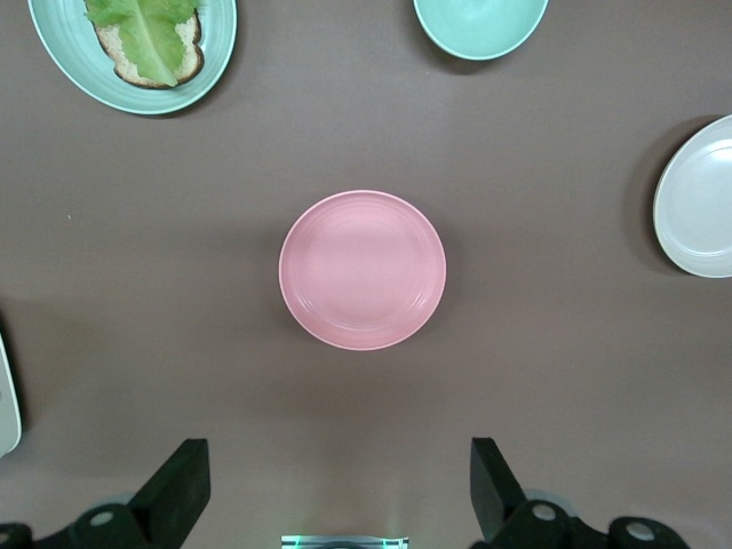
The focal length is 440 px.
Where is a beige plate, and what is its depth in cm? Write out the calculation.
Position in the image: (698, 197)
Edges: (691, 137), (691, 273)
Apparent size = 273 − 137 = 136 px
Actual size ≈ 16.7 cm
Distance from the camera = focal length × actual size / apparent size = 440 × 16.7 / 136 = 54.0 cm
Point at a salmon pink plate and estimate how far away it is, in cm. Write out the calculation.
Position in the image: (363, 270)
Edges: (278, 270), (446, 270)
Apparent size = 446 − 278 = 168 px
Actual size ≈ 20.1 cm
Distance from the camera = focal length × actual size / apparent size = 440 × 20.1 / 168 = 52.6 cm
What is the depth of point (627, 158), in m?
0.52
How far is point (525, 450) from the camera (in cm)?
64.2
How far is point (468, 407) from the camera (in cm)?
61.6
